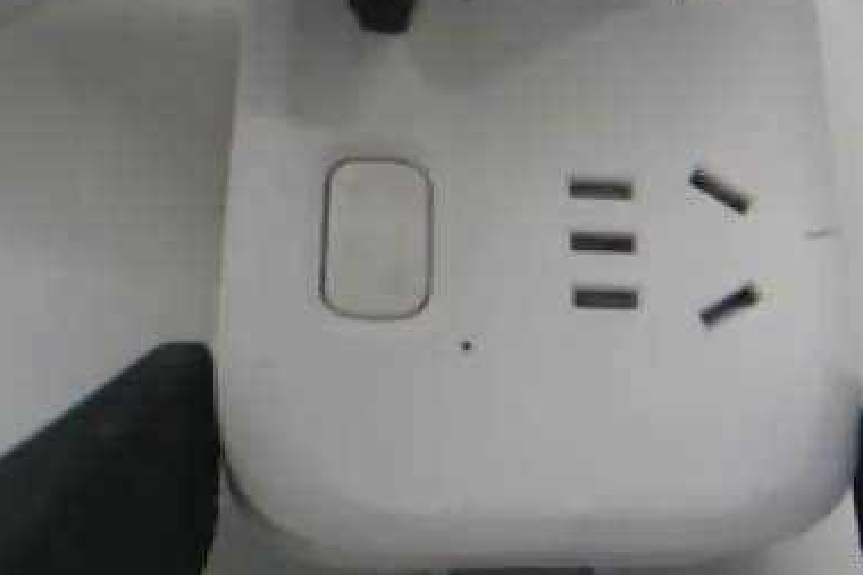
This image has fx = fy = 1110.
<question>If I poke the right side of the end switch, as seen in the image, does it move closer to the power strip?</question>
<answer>No.</answer>
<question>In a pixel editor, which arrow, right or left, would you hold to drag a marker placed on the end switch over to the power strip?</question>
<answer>Right.</answer>
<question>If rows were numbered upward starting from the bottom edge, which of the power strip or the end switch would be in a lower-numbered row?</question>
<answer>The power strip.</answer>
